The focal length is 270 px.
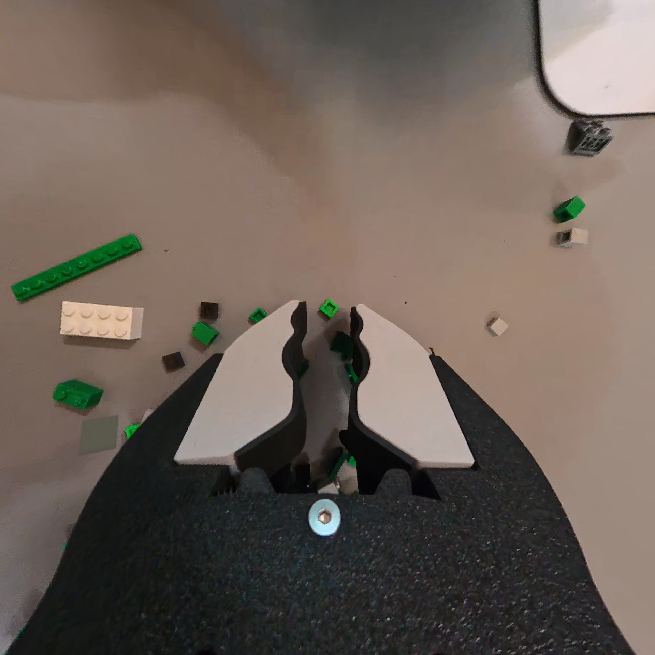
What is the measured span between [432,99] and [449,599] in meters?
0.205

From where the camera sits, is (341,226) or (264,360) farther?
(341,226)

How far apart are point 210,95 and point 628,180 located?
24.3 centimetres

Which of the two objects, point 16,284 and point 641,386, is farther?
point 641,386

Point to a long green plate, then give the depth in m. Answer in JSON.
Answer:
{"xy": [76, 267], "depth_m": 0.138}

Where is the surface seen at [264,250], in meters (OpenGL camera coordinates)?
(-0.034, 0.042, -0.149)

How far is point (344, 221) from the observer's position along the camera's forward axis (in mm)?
152

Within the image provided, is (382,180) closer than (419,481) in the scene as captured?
No

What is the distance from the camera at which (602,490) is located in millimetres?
169

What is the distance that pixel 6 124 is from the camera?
0.137m

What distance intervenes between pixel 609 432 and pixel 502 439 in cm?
16.8

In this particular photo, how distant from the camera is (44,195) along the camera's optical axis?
0.139 m

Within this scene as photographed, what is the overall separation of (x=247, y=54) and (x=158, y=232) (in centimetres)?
10.5

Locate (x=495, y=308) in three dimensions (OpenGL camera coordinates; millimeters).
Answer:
(98, 11, -160)

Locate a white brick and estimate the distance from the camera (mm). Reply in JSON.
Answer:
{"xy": [101, 320], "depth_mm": 135}

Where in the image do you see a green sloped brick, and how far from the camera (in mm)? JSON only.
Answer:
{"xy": [78, 394], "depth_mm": 135}

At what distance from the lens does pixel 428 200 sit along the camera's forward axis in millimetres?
155

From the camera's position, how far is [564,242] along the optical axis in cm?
15.7

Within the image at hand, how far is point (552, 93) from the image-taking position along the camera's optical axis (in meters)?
0.155

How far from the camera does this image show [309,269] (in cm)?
15.1
